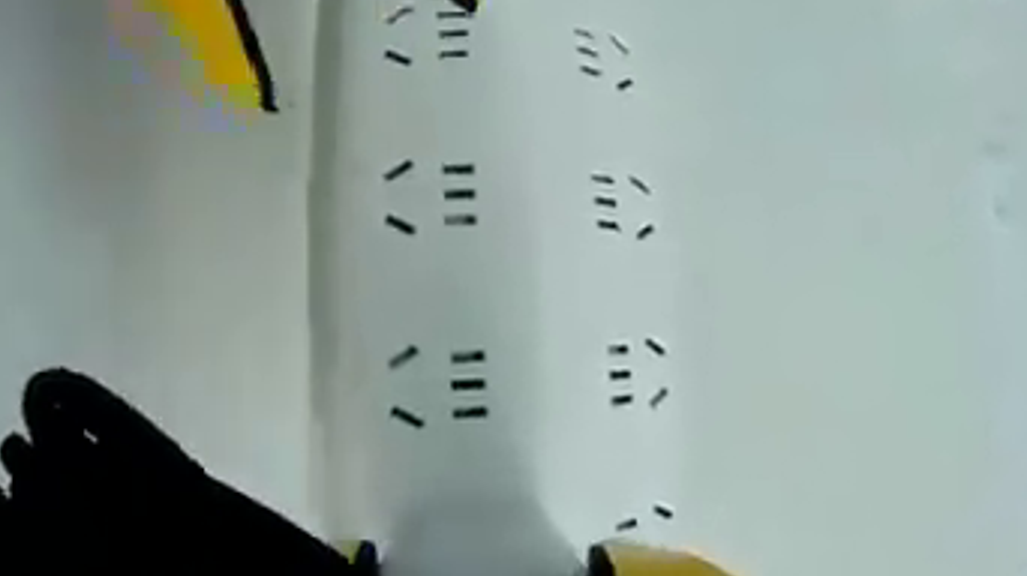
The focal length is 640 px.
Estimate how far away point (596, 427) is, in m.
0.169
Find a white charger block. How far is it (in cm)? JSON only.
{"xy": [496, 364], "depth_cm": 15.4}
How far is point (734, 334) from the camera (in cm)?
22.2
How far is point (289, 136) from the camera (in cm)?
18.0
